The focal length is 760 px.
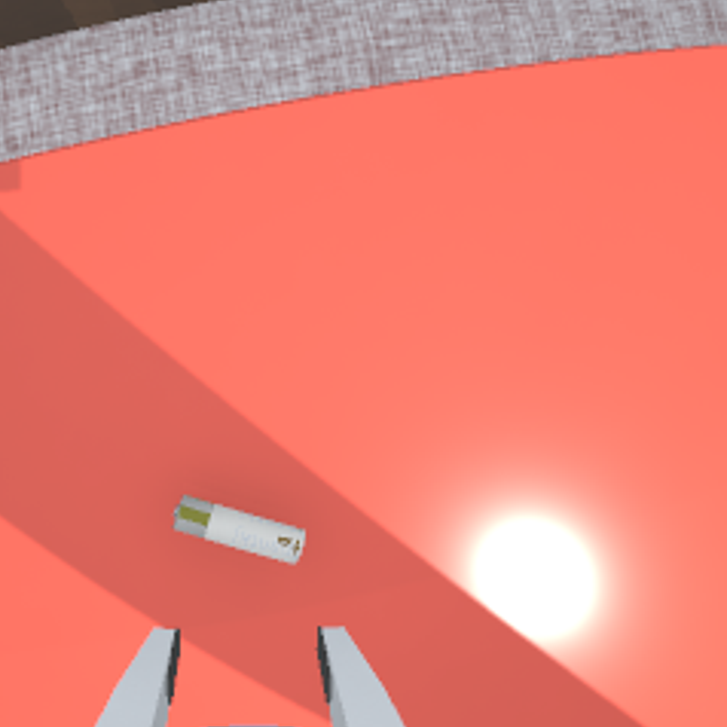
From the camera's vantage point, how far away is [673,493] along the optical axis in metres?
0.328

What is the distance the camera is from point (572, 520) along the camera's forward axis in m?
0.320

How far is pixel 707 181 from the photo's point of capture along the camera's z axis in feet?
1.039

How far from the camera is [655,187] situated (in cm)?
31.2

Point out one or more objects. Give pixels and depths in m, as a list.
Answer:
- battery (239, 529): 0.281 m

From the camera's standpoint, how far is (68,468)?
282mm

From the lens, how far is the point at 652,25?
43.34 inches
